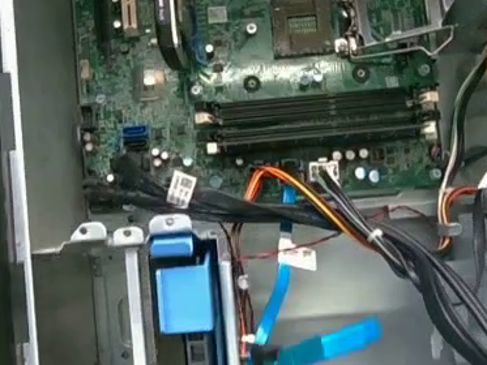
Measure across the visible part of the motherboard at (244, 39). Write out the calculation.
Real size ≈ 25.0 cm
Edge pixels: (76, 39), (448, 39)
Apparent size = 448 - 76 = 372 px
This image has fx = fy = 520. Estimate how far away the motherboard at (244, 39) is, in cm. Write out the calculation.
Depth = focal length · real size / apparent size = 520 · 25.0 / 372 = 34.9 cm
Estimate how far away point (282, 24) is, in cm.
35.7
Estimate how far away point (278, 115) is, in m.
0.348
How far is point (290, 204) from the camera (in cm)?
30.8
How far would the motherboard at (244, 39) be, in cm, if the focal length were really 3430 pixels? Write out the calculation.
Depth = focal length · real size / apparent size = 3430 · 25.0 / 372 = 230.5 cm
